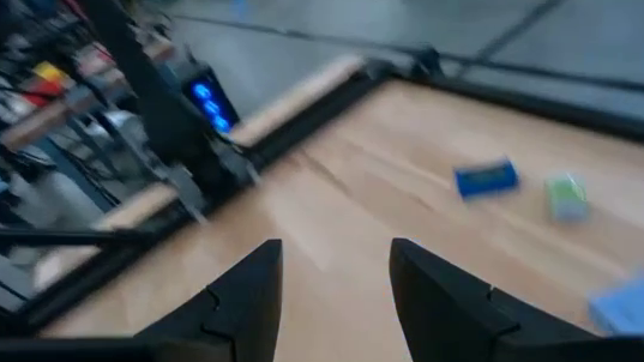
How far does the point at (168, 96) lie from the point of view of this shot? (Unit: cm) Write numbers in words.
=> Fifty-three centimetres
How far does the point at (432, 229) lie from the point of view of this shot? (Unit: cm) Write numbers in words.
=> Forty-four centimetres
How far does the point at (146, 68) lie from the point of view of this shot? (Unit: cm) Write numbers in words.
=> Fifty-one centimetres
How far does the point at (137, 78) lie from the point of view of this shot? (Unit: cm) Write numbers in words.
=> Fifty centimetres
